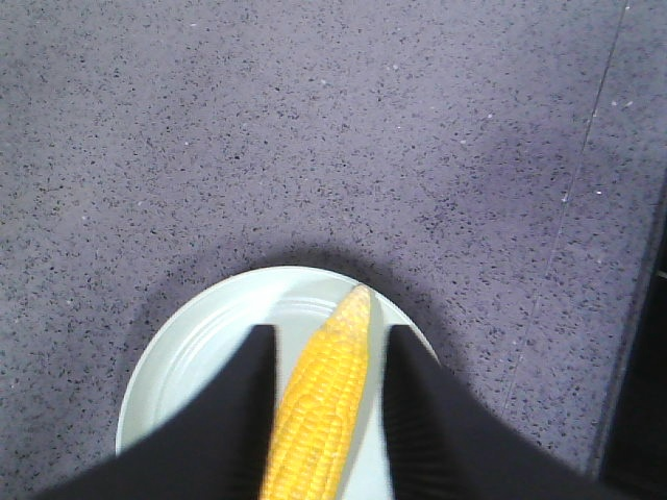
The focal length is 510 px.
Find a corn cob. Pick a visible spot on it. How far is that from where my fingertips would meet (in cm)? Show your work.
Where the fingertips would meet: pixel (333, 362), depth ≈ 12.0 cm
Corn cob: pixel (325, 400), depth ≈ 28.1 cm
Forward = object depth − fingertip depth = 28.1 − 12.0 = 16.1 cm
Right of the fingertips ≈ -0.4 cm
Down from the fingertips ≈ 6.0 cm
Straight-line distance = √(forward² + right² + down²) = √(16.1² + (-0.4)² + 6.0²) = 17.2 cm
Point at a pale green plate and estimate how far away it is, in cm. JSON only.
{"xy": [199, 355], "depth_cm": 32.6}
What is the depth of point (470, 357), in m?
0.324
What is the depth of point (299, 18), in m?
0.390
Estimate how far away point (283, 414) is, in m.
0.284
